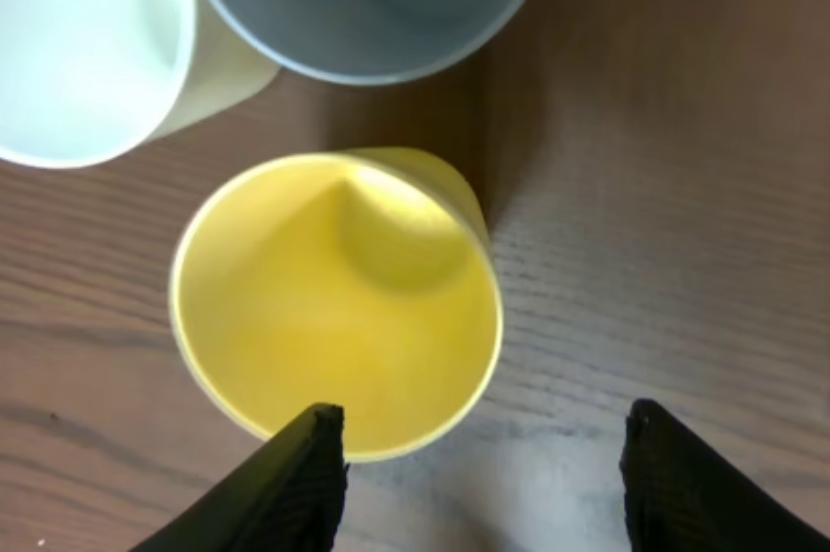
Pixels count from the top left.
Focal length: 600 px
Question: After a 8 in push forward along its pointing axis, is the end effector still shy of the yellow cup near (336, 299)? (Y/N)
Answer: N

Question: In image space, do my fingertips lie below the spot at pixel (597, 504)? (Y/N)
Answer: N

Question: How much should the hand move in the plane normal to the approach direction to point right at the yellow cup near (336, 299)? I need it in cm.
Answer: left: 4.3 / down: 3.8

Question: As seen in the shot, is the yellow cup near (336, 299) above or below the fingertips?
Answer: above

